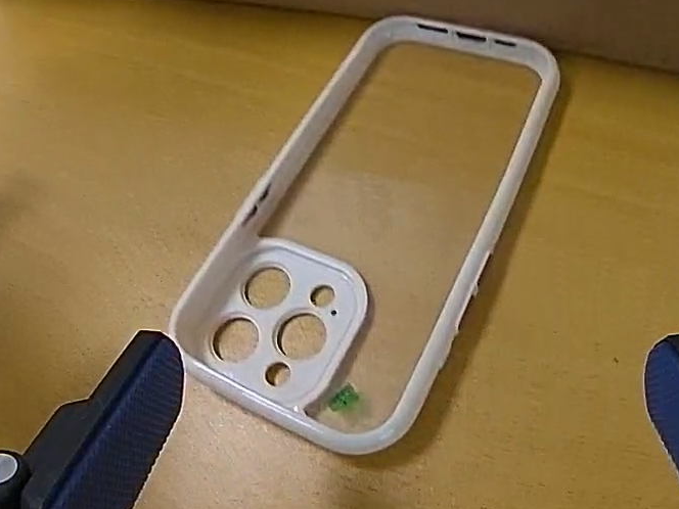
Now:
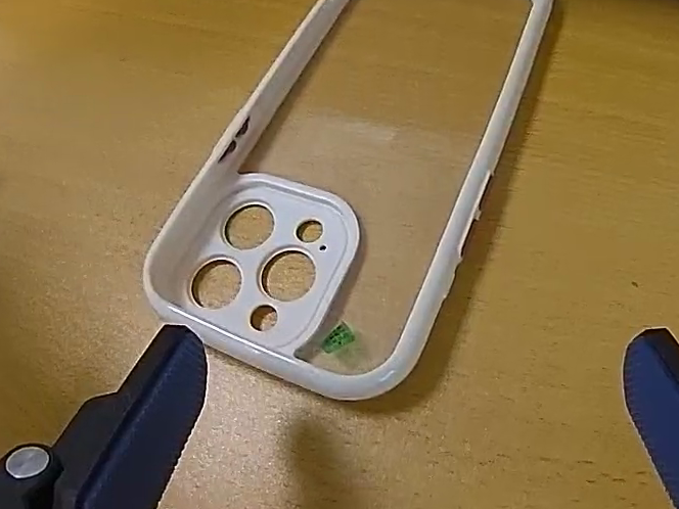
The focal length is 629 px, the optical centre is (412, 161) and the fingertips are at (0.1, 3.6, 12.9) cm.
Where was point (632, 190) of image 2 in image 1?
[620, 271]
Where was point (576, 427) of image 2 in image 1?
[551, 487]
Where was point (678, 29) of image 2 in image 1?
[677, 109]
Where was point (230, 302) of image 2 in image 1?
[247, 357]
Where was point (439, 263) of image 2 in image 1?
[439, 332]
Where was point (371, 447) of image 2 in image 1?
[369, 494]
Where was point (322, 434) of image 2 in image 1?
[325, 481]
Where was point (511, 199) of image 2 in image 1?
[508, 274]
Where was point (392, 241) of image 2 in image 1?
[396, 309]
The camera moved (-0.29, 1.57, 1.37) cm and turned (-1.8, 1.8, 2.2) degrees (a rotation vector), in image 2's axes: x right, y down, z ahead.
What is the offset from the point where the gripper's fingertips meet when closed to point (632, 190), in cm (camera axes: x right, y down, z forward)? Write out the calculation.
Same point in image 1: (620, 271)
Lens distortion: too large to triangulate
Depth ≈ 15.4 cm
Right of the camera ≈ 5.6 cm
Down from the camera ≈ 0.7 cm
Offset = (right, down, depth) − fingertips = (5.6, 0.7, 15.4) − (0.1, 3.6, 12.9) = (5.5, -2.9, 2.5) cm
Between the fingers? no
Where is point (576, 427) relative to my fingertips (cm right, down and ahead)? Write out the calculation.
Same point in image 1: (551, 487)
Lens distortion: too large to triangulate
Depth ≈ 12.2 cm
Right of the camera ≈ 3.5 cm
Down from the camera ≈ 5.7 cm
Offset = (right, down, depth) − fingertips = (3.5, 5.7, 12.2) − (0.1, 3.6, 12.9) = (3.4, 2.1, -0.7) cm
Between the fingers? maybe
